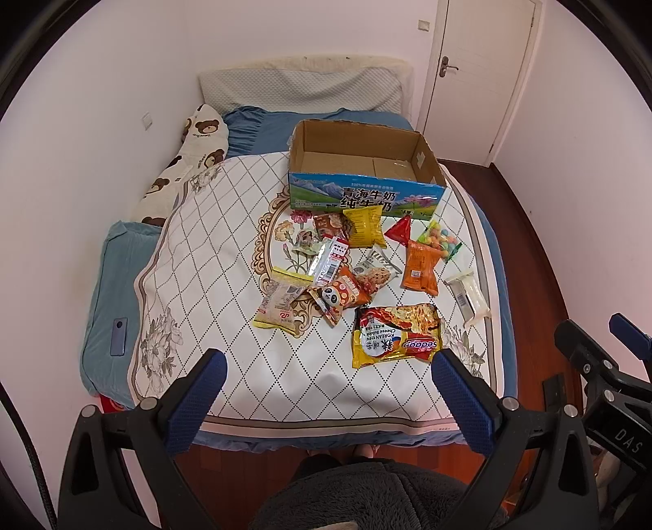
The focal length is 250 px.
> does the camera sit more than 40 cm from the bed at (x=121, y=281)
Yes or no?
yes
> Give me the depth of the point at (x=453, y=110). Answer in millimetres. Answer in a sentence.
The point at (x=453, y=110) sits 1360 mm from the camera.
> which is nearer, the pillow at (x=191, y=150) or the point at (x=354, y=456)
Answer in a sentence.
Depth-wise, of the pillow at (x=191, y=150) and the point at (x=354, y=456), the nearer is the point at (x=354, y=456).
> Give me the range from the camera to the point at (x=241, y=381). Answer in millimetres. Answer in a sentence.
The point at (x=241, y=381) lies at roughly 385 mm from the camera.
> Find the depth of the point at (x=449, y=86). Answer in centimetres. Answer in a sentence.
In camera coordinates, the point at (x=449, y=86) has a depth of 118.6 cm.
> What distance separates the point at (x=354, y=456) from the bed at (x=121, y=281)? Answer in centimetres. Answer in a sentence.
The distance of the point at (x=354, y=456) from the bed at (x=121, y=281) is about 108.8 cm.
